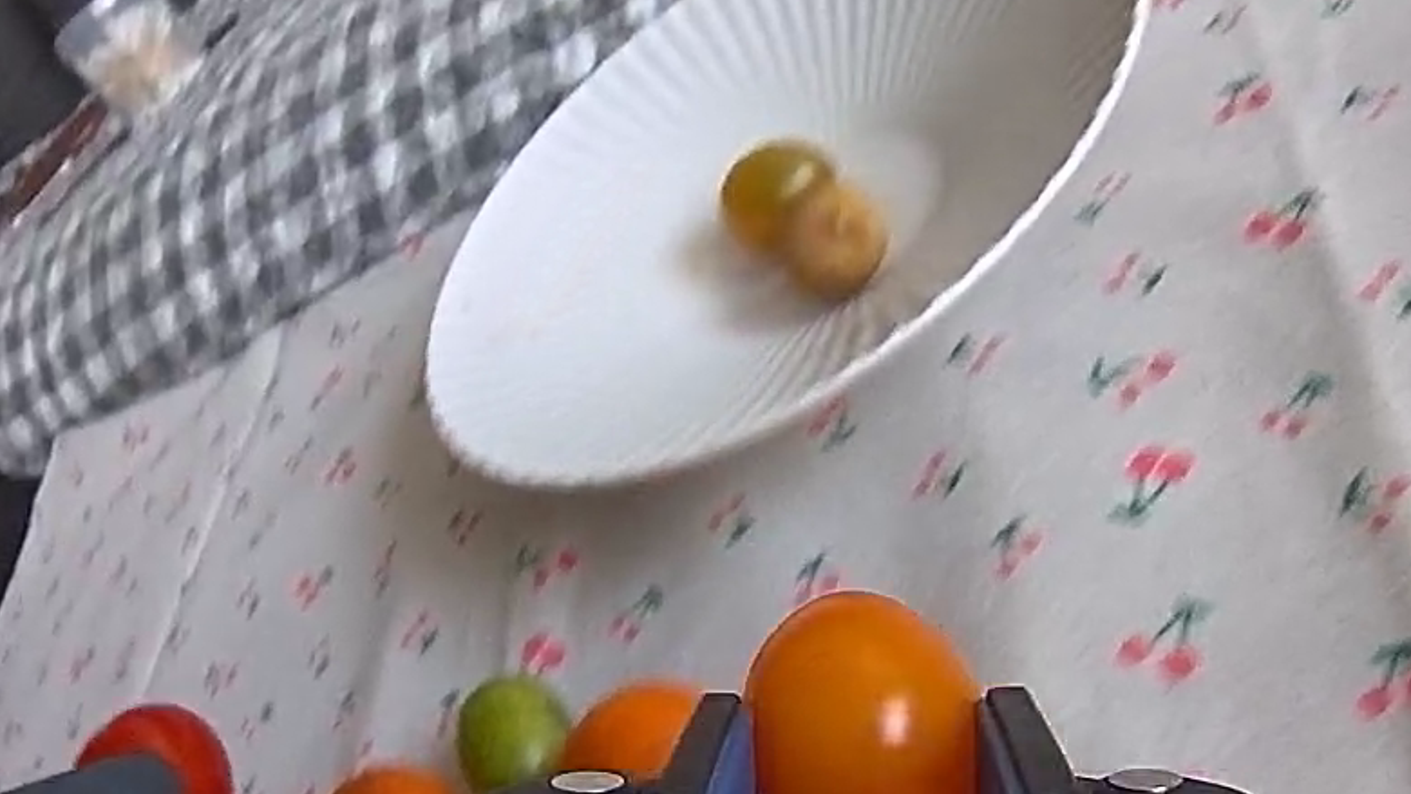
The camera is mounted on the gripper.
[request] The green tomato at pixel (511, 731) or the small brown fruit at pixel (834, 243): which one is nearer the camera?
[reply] green tomato
